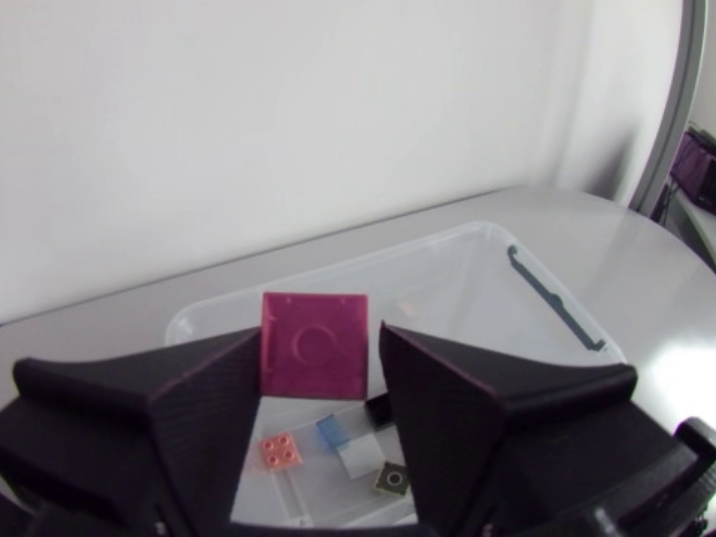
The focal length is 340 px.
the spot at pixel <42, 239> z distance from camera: 0.319 m.
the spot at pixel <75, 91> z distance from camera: 0.239 m.
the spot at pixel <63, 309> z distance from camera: 0.390 m.
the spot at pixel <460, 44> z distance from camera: 0.420 m.
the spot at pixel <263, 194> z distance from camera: 0.455 m.
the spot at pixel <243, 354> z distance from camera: 0.089 m.
